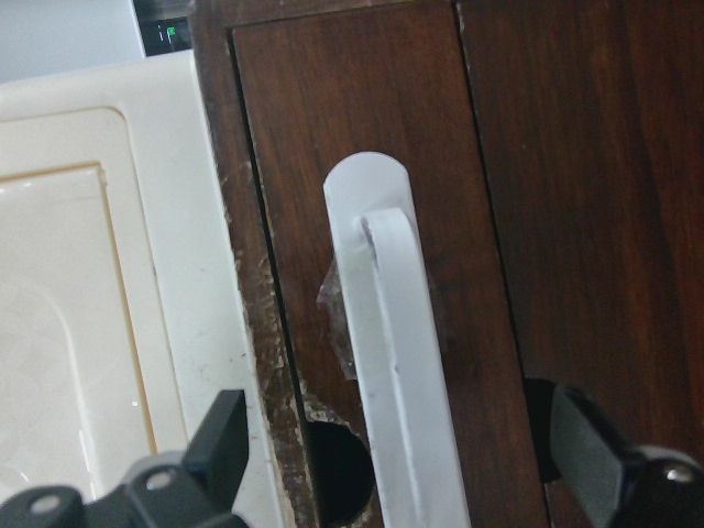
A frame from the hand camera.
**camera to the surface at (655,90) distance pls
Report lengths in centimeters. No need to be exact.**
19 cm

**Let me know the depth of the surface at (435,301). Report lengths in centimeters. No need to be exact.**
18 cm

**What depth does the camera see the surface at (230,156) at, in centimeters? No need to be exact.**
18 cm

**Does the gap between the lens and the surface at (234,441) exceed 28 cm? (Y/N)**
N

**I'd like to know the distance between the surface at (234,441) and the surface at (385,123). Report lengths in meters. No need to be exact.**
0.12 m

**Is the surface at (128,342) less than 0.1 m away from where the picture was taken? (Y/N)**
N

